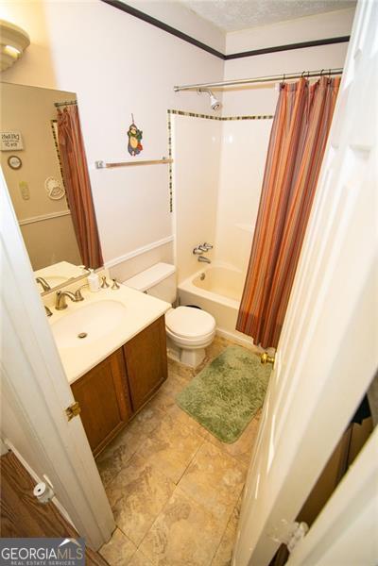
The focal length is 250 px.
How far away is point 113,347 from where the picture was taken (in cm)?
125

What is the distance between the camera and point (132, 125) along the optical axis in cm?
165

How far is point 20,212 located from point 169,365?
1592 mm

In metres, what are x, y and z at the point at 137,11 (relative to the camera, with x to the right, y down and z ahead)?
(-0.30, -1.60, 1.45)

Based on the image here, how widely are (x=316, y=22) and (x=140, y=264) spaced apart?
2.27 metres

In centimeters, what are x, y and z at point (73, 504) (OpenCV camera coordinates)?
(-44, 84, 93)

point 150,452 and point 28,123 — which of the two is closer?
point 28,123

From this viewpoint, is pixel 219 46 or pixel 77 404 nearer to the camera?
pixel 77 404

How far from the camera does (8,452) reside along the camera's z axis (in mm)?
1348

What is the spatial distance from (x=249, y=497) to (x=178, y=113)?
7.87ft

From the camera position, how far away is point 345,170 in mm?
432

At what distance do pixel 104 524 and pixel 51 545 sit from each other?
237 mm

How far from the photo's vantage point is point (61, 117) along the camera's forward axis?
50.9 inches

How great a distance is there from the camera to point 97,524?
1.10 metres

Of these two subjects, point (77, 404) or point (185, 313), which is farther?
point (185, 313)

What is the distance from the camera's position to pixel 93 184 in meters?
1.53

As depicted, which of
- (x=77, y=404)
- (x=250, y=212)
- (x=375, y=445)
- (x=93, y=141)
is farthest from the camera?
(x=250, y=212)

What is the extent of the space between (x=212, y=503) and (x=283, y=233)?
1758mm

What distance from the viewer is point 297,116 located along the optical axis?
1611mm

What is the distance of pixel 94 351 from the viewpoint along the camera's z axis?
1.21 meters

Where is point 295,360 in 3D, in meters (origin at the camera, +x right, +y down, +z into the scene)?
(0.24, 0.17, 0.54)

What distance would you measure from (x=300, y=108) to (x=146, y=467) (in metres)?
2.45

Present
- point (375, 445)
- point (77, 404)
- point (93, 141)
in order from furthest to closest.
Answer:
point (93, 141) > point (77, 404) > point (375, 445)
